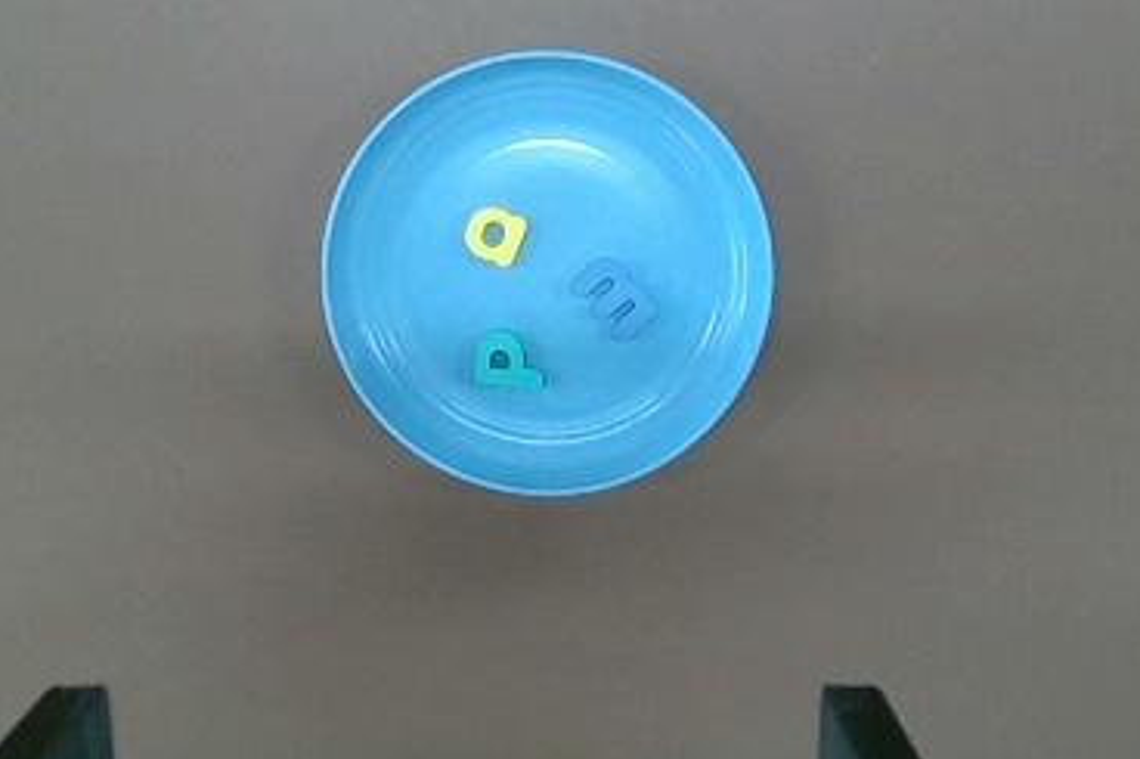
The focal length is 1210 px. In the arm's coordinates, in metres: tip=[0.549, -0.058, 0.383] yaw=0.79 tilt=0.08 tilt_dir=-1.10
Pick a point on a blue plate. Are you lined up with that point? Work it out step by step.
Blue plate: at (546, 243)
Spot straight below the gripper: (546, 252)
Error right in the picture: about 0.000 m
Error up in the picture: about 0.004 m
Picture right, in the arm's axes = (cos(yaw), sin(yaw)) = (cos(0.79), sin(0.79)) = (0.704, 0.710)
Picture up, in the arm's axes = (-sin(yaw), cos(yaw)) = (-0.710, 0.704)
Move = error right * picture right + error up * picture up = 0.000 * (0.704, 0.710) + 0.004 * (-0.710, 0.704) = (-0.003, 0.003) m
Target = tip + move = (0.549, -0.058) + (-0.003, 0.003) = (0.546, -0.055) m
Length of the move = sqrt((-0.003)^2 + 0.003^2) = 0.004 m
Lined up (within 0.02 m)? 0.004 < 0.02, so yes
